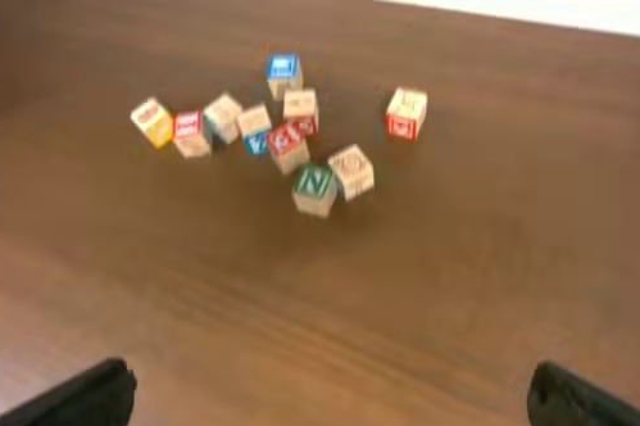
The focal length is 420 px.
Do the gripper's fingertips sit more than 65 centimeters away from the pale block located at (x=405, y=114), measured in a straight line? Reply YES or NO.
NO
Should the robot shift its gripper right or left to close the space between the gripper and the green block located at (x=314, y=186)?
left
With a reach of 20 centimeters from the fingertips, would the gripper be able to touch the blue block located at (x=284, y=68) without moving the arm? Reply YES or NO.
NO
